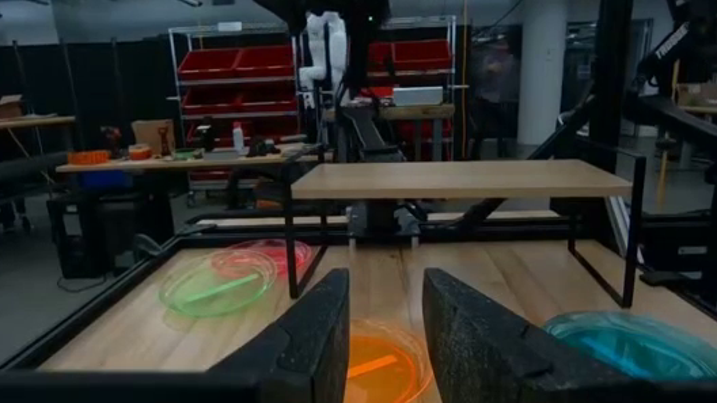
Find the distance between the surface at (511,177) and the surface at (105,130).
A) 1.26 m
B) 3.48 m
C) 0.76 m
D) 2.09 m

B) 3.48 m

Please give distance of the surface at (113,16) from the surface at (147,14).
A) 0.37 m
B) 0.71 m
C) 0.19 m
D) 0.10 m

A) 0.37 m

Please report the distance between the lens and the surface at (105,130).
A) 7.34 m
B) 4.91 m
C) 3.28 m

C) 3.28 m

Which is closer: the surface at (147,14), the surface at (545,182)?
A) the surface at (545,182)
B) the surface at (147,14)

A) the surface at (545,182)

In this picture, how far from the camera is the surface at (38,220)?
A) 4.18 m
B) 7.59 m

A) 4.18 m

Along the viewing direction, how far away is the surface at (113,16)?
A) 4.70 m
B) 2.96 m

A) 4.70 m

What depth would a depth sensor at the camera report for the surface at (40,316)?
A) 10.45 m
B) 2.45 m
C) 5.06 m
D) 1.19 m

B) 2.45 m

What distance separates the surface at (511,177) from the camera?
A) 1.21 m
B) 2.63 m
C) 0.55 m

C) 0.55 m

